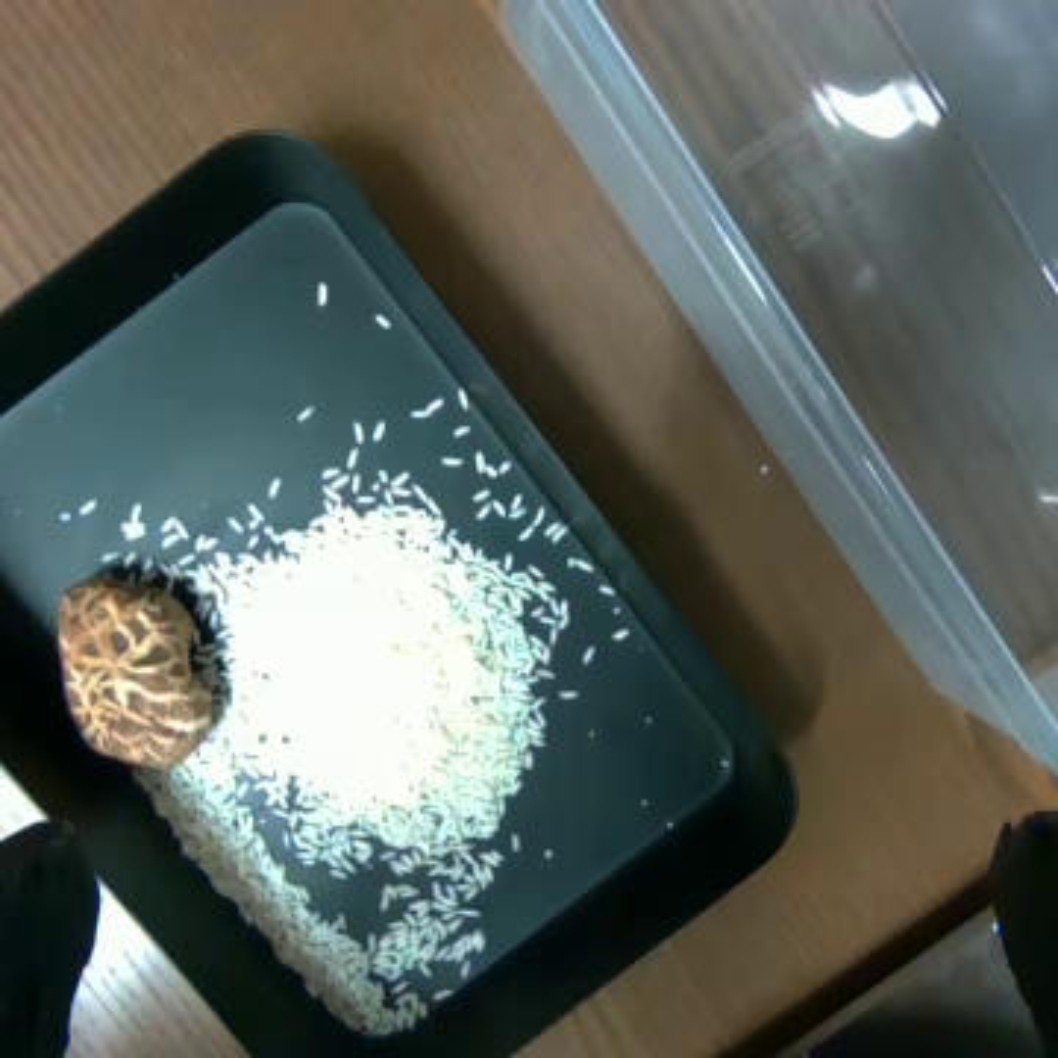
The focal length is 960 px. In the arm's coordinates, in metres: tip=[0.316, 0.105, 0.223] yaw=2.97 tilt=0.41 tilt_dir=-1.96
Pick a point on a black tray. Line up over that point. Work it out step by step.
Black tray: pixel (119, 398)
Going straight down, the gripper lands at: (480, 592)
Error right in the image ≈ -0.119 m
Error up in the image ≈ 0.064 m
Image right, in the arm's axes = (cos(yaw), sin(yaw)) = (cos(2.97), sin(2.97)) = (-0.985, 0.171)
Image up, in the arm's axes = (-sin(yaw), cos(yaw)) = (-0.171, -0.985)
Move = error right × image right + error up × image up = -0.119 × (-0.985, 0.171) + 0.064 × (-0.171, -0.985) = (0.106, -0.083) m
Goal = tip + move = (0.316, 0.105) + (0.106, -0.083) = (0.422, 0.022) m
Length of the move = √(0.106² + (-0.083)²) = 0.135 m
Lined up before the move (within 0.02 m)? 0.135 ≥ 0.02, so no
